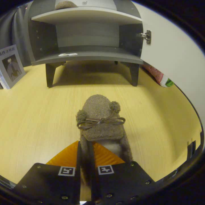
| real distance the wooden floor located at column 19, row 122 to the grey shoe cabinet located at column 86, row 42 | 0.51 metres |
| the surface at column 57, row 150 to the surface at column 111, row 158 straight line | 0.12 metres |
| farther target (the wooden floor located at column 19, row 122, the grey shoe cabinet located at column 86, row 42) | The grey shoe cabinet |
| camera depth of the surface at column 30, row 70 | 0.42 metres |
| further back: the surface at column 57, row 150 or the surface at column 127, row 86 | The surface at column 127, row 86 |
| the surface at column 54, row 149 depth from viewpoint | 0.15 metres |
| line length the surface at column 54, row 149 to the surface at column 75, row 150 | 0.08 metres |
